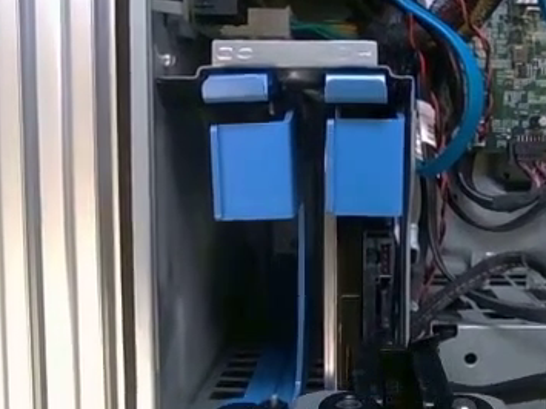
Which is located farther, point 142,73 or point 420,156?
point 420,156

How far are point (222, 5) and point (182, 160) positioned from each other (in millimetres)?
47

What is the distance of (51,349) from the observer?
0.337 metres

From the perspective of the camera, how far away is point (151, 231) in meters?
0.162

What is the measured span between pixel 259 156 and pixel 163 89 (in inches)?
1.21

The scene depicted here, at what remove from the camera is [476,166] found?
0.295 metres

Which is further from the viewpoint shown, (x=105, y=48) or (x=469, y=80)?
(x=105, y=48)

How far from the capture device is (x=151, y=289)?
0.163 m

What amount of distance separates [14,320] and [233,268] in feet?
0.463

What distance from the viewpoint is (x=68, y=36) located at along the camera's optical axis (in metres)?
0.321

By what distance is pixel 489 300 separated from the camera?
23.2 cm

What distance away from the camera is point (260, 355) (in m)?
0.251

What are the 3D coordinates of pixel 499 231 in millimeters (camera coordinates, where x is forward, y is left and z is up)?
(298, -114, -14)

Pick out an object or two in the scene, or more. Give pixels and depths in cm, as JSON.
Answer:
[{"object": "disk", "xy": [359, 282], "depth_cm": 17.0}]

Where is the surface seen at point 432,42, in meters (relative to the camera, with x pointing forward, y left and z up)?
(0.227, -0.061, 0.062)

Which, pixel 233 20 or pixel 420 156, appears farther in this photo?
pixel 420 156

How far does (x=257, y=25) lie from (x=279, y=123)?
61mm

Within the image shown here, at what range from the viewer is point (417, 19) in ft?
0.635
